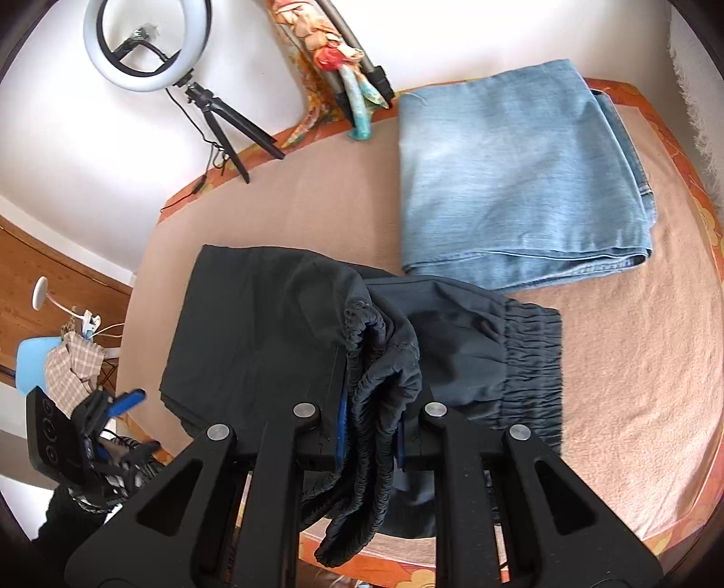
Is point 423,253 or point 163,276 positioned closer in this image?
point 423,253

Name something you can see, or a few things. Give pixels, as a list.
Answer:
- bunched waistband (376, 362)

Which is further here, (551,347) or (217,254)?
(217,254)

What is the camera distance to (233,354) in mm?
282

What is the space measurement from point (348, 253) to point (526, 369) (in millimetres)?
206

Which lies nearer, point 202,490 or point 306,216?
point 202,490

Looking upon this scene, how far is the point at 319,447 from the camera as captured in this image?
0.067m

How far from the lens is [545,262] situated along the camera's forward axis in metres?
0.184

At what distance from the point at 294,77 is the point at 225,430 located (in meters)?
0.492

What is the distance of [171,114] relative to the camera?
1.296 ft

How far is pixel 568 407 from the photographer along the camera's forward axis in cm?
16.0

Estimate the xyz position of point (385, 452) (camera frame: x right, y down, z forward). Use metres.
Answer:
(0.007, 0.057, 0.083)

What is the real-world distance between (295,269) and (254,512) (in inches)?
9.24

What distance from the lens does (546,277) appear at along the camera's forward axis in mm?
186

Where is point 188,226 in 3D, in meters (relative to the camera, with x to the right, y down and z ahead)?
(-0.377, -0.128, 0.503)

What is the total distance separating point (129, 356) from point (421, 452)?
2.387ft

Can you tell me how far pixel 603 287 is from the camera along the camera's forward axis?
0.575ft

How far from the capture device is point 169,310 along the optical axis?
1.404ft
